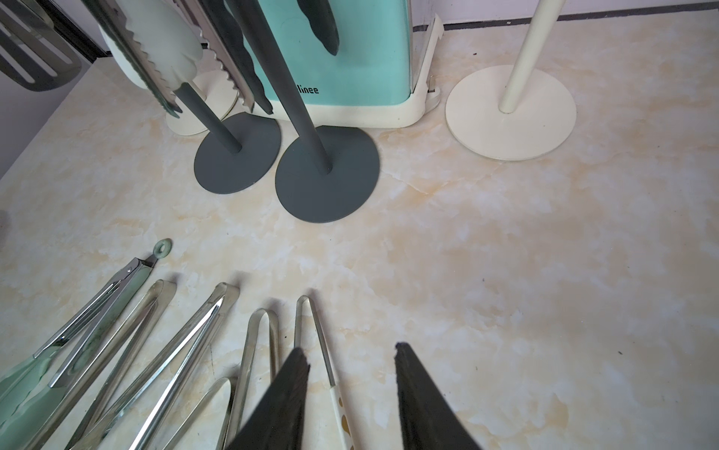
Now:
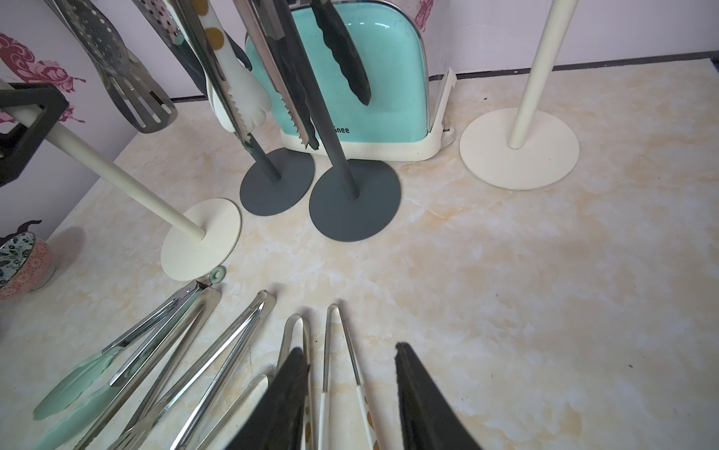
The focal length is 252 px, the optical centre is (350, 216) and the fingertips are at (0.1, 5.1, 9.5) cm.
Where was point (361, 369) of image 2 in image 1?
[336, 366]
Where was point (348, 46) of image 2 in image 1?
out of view
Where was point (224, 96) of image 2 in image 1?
[120, 32]
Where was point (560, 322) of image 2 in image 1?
[550, 307]
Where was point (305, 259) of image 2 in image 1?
[271, 243]
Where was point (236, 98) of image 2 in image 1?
[142, 37]
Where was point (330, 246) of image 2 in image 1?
[300, 228]
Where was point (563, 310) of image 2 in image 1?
[553, 294]
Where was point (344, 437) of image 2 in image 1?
[316, 440]
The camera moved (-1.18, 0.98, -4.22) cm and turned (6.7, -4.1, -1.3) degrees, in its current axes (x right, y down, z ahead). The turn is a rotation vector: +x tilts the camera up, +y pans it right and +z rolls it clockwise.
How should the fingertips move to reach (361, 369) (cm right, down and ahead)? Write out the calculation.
In image 1: (336, 366)
Lens distortion: small
With the camera's turn undone = (336, 366) rotated by (-6.7, 4.1, 1.3) degrees = (350, 409)
Disparity in y = 409 - 369 = 40 px
Pixels from centre = 409 - 216 = 193 px
Depth = (focal length · move down - pixels from centre · move ahead) / disparity = (252 · 0.98 - 193 · (-4.22)) / 40 = (246.96 - (-814.46)) / 40 = 1061.42 / 40 = 26.5 cm
Right of the camera ≈ 1.2 cm
Down from the camera ≈ 14.9 cm
From the fingertips = (right, down, depth) - fingertips = (1.2, 14.9, 26.5) - (0.1, 5.1, 9.5) = (1.1, 9.8, 17.0) cm
Would the fingertips close on that exact spot? no
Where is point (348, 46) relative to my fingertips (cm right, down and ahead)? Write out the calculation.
In image 1: out of view, so can't triangulate
Depth ≈ 19.3 cm
Right of the camera ≈ -0.2 cm
Down from the camera ≈ -12.1 cm
From the fingertips = (right, down, depth) - fingertips = (-0.2, -12.1, 19.3) - (0.1, 5.1, 9.5) = (-0.3, -17.2, 9.8) cm
Would the fingertips close on that exact spot? no
